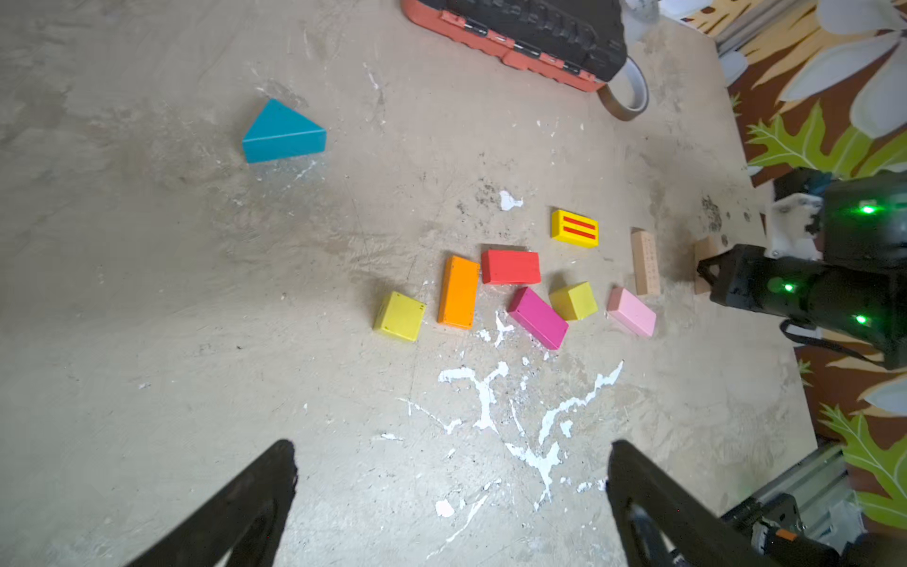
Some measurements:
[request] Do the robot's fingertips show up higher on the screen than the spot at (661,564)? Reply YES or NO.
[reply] YES
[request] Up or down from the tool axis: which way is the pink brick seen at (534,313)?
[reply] Down
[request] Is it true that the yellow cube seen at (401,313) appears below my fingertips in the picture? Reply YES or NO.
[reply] NO
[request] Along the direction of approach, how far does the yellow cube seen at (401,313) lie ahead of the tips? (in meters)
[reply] Approximately 0.146 m
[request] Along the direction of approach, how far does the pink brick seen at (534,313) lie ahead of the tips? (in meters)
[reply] Approximately 0.202 m
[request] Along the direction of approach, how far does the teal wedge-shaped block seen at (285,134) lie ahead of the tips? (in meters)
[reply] Approximately 0.190 m
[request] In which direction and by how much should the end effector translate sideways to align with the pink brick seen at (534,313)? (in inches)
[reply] Right by 3.3 in
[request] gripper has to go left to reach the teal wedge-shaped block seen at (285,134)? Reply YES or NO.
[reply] YES
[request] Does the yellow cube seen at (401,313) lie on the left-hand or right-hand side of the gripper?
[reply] Left
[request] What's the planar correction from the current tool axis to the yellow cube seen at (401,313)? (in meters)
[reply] Left by 0.036 m, down by 0.043 m
